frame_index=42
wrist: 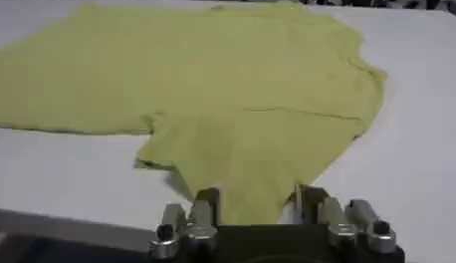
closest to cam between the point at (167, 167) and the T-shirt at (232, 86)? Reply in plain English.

The point at (167, 167) is in front.

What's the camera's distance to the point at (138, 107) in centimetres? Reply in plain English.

Maybe 34.6 centimeters.

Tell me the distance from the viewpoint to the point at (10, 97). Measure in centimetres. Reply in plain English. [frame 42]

It's 37.5 centimeters away.

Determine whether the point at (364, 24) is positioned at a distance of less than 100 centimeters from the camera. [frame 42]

Yes

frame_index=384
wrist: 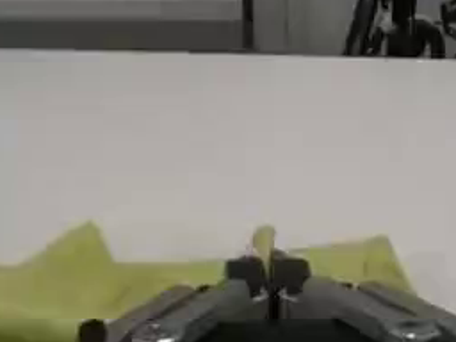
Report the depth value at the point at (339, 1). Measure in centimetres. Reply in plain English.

Depth: 144.8 centimeters.

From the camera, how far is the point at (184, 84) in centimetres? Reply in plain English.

Looks like 51.5 centimeters.

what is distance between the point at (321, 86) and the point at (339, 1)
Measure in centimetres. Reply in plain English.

Roughly 103.2 centimeters.

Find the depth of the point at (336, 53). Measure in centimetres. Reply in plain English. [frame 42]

About 45.0 centimeters.

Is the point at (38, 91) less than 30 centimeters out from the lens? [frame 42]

No

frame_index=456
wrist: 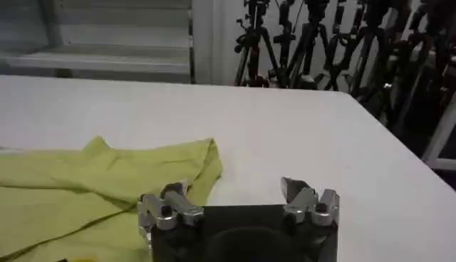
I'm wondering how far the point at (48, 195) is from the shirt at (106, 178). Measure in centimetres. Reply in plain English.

About 5.9 centimeters, straight-line.

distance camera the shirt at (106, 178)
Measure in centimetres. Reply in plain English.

It's about 28.8 centimeters away.

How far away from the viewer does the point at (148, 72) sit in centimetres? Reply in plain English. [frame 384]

That's 54.4 centimeters.

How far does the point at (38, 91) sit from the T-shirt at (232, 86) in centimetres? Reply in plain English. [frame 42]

I get 21.9 centimeters.

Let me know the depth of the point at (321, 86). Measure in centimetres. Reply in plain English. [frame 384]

Somewhere near 49.9 centimeters.

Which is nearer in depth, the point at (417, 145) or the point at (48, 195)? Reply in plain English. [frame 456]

The point at (48, 195) is closer to the camera.

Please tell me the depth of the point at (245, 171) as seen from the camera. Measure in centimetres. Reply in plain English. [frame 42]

25.3 centimeters, roughly.

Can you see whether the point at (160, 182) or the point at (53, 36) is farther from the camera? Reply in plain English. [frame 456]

The point at (53, 36) is more distant.

